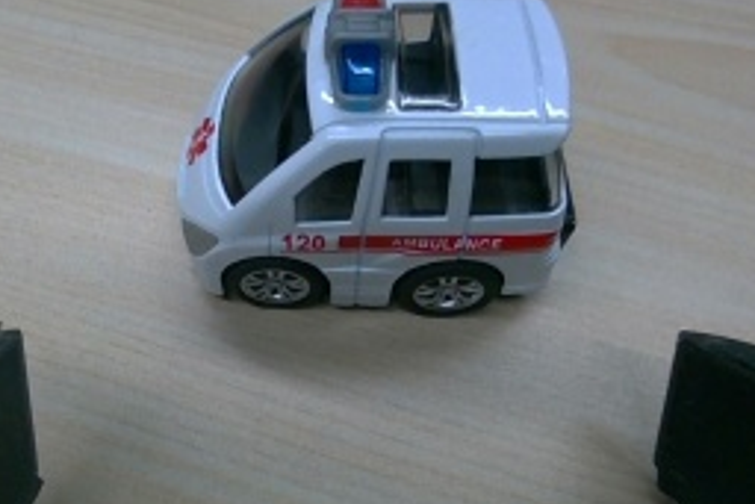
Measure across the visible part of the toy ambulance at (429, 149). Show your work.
Real size ≈ 5.6 cm
Endpoints: (189, 137), (565, 157)
Size in the image = √((565 - 189)² + (157 - 137)²) = 377 px
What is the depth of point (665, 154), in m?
0.127
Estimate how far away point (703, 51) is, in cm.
14.0
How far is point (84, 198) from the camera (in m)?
0.127
